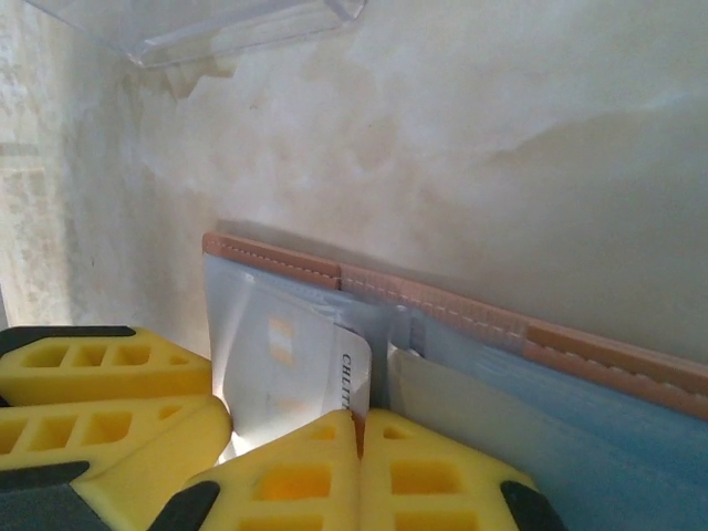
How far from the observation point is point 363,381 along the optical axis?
0.304ft

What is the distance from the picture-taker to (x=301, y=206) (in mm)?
107

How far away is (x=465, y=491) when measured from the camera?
0.062 meters

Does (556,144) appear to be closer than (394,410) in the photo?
Yes

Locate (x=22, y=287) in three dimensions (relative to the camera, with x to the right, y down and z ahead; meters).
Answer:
(-0.311, 0.016, 0.403)

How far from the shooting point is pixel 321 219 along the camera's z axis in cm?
10.3

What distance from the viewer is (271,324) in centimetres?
11.8

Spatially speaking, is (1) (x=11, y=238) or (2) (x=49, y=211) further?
(1) (x=11, y=238)

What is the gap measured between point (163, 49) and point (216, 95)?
0.036m

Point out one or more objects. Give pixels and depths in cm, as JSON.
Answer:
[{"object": "card holder", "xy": [465, 301], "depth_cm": 7.9}, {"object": "credit card", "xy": [279, 371], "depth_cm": 11.7}]

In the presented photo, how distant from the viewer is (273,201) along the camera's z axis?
0.114 metres

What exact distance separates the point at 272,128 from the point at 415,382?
0.230ft

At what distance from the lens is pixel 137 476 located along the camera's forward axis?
0.103 metres

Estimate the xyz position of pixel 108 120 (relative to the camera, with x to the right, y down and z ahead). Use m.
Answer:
(-0.105, -0.064, 0.185)

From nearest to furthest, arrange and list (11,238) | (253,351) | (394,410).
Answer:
(394,410) → (253,351) → (11,238)

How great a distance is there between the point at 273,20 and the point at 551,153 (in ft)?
0.241

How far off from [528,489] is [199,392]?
0.343 ft

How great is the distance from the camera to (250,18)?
0.107m
